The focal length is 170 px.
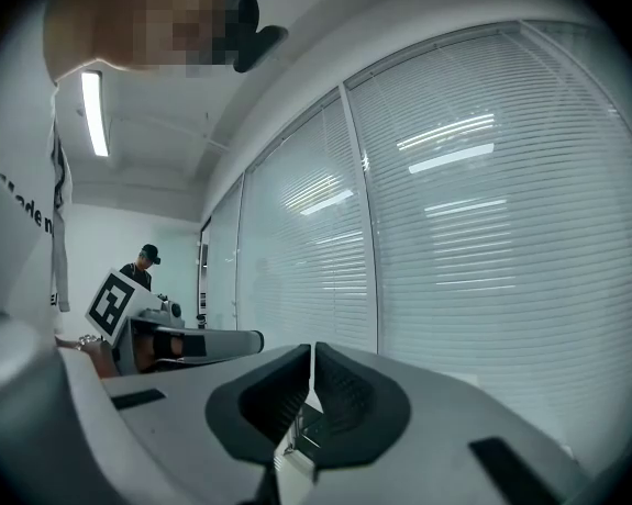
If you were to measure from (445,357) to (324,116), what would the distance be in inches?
43.09

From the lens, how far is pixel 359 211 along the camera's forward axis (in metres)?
0.55

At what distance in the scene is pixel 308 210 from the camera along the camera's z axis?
2.396ft

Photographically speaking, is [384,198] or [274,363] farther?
[384,198]

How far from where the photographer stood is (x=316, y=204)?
69.8 centimetres

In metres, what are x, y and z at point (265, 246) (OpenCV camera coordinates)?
(-0.296, -0.037, 0.951)

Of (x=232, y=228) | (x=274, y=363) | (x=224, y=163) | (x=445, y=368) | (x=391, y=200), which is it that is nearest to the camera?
(x=274, y=363)

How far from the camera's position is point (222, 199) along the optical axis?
5.810 feet

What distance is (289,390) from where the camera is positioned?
72mm

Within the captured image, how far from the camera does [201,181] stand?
2.65m

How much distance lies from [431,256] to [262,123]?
1718 millimetres

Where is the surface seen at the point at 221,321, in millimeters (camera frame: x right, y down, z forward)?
(-920, 664, 1406)

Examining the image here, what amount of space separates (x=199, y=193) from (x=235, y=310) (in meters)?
2.60

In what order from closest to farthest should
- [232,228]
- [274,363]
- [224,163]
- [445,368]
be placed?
[274,363]
[445,368]
[232,228]
[224,163]

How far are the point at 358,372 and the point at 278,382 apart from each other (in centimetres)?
3.8

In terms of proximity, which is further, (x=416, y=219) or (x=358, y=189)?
(x=358, y=189)

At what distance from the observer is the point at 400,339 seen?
15.88 inches

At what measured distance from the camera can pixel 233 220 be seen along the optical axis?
1.41 metres

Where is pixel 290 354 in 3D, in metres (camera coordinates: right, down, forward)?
(-0.014, 0.057, 0.083)

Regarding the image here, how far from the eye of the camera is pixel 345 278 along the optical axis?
21.88 inches

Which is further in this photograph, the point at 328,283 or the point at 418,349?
the point at 328,283

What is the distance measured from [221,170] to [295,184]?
188.3 centimetres

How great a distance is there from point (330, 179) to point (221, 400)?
72.0cm
